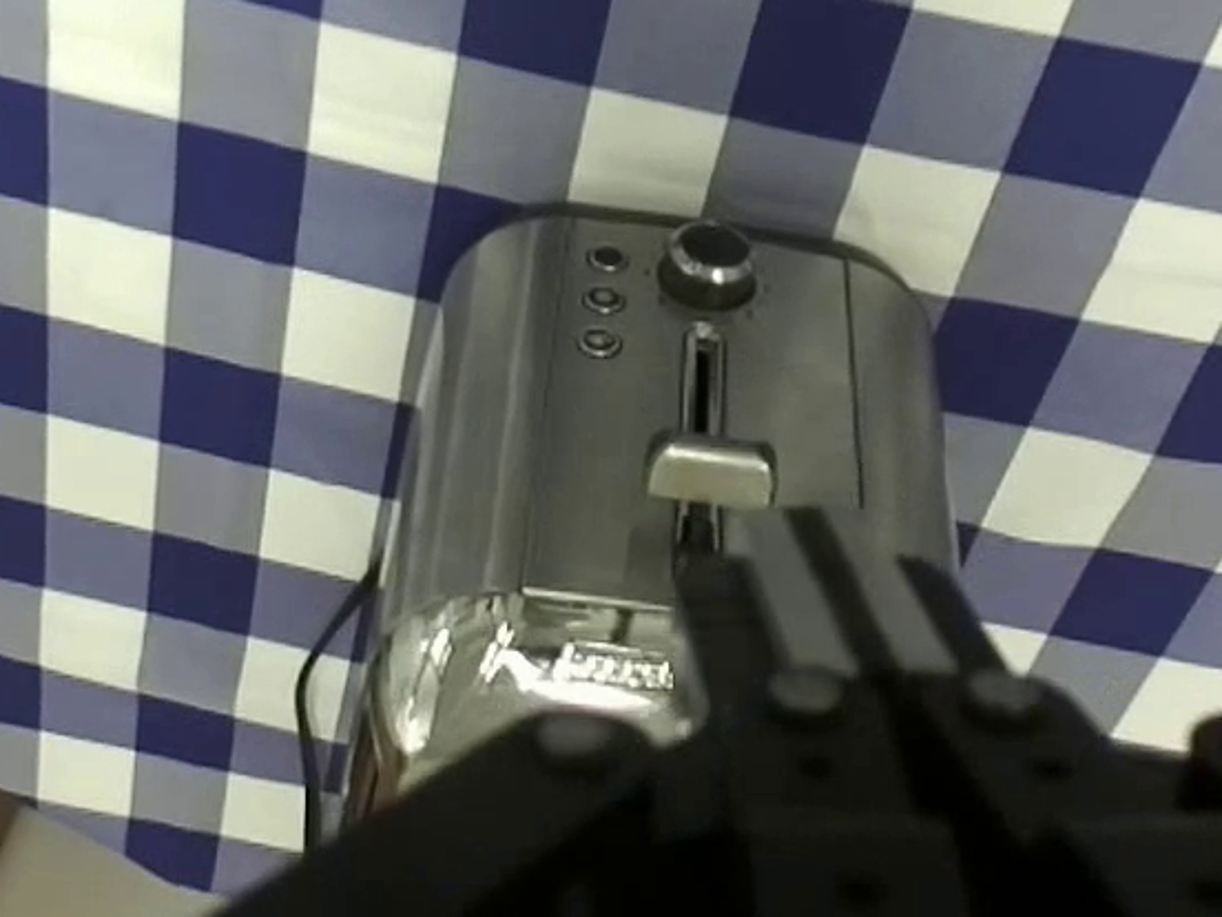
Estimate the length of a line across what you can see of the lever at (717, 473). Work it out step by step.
Actual size ≈ 2.9 cm
Opposite edges: (647, 465), (776, 481)
Apparent size = √((776 − 647)² + (481 − 465)²) = 130 px
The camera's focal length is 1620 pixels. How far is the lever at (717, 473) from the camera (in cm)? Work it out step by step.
Distance from the camera = focal length × actual size ÷ apparent size = 1620 × 2.9 ÷ 130 = 36.1 cm
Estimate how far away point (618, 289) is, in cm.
44.8
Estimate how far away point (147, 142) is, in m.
0.500
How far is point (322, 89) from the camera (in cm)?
48.1
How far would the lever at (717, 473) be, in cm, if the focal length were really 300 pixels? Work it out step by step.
Distance from the camera = focal length × actual size ÷ apparent size = 300 × 2.9 ÷ 130 = 6.7 cm
